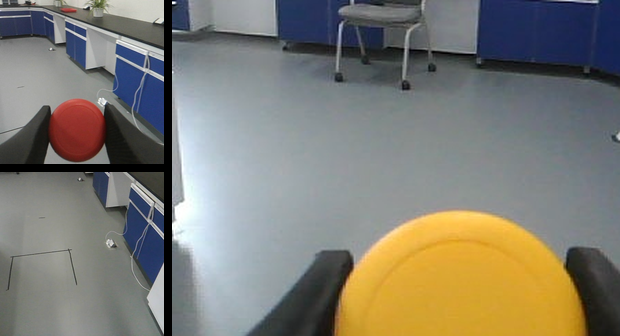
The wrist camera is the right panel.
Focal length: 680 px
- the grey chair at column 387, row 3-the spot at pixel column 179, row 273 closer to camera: the spot at pixel column 179, row 273
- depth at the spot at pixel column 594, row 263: 0.1 metres
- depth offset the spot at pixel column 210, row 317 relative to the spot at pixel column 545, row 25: -2.5 metres
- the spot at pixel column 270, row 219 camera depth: 2.5 metres
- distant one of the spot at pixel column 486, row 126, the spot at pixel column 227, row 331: the spot at pixel column 486, row 126
